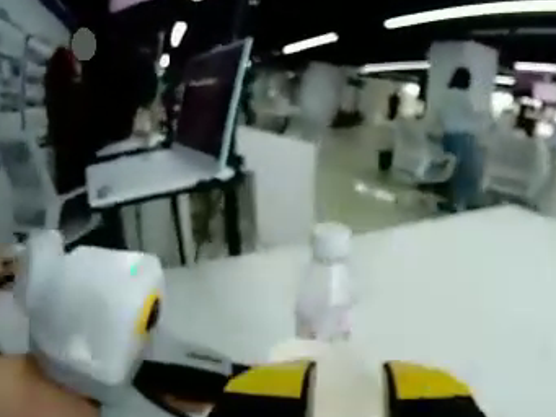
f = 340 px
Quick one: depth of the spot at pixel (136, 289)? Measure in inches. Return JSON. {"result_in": 6.1}
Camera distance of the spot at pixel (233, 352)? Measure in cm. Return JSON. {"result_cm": 37.9}
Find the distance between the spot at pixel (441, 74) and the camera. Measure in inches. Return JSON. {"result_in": 179.7}
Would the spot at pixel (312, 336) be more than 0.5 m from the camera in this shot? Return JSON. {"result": false}
